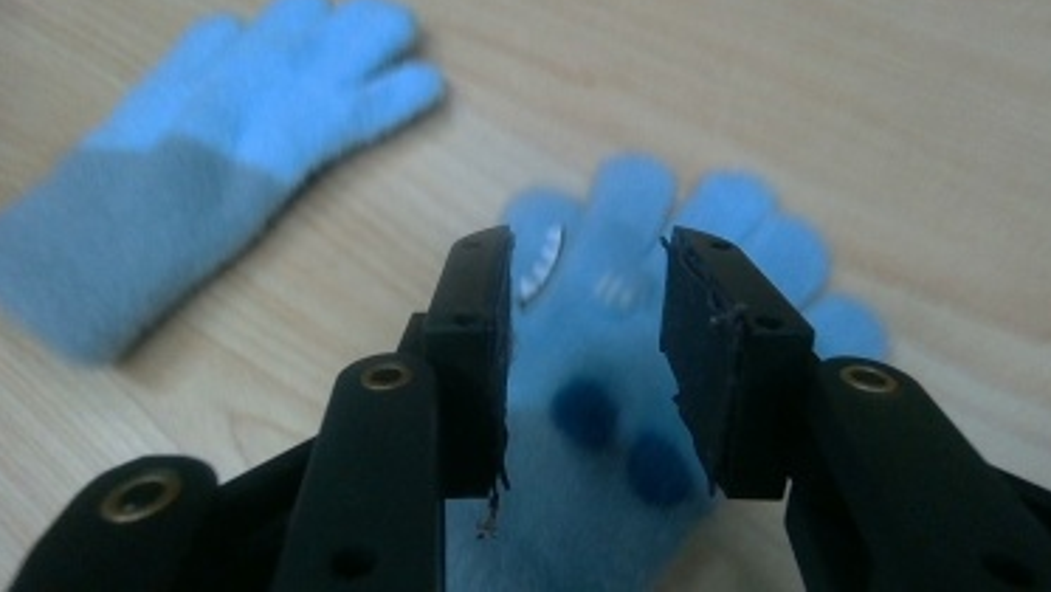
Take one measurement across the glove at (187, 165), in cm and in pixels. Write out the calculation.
Physical size ≈ 12.7 cm
Edges: (6, 311), (390, 2)
Size in pixels = sqrt((390 - 6)^2 + (311 - 2)^2) = 493 px
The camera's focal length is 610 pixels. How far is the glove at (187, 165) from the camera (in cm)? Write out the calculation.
Depth = focal length * physical size / size in pixels = 610 * 12.7 / 493 = 15.7 cm
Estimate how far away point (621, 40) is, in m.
0.19
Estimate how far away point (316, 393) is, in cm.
14.4
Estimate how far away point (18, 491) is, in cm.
13.8
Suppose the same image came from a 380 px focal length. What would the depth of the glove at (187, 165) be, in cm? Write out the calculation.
Depth = focal length * physical size / size in pixels = 380 * 12.7 / 493 = 9.8 cm
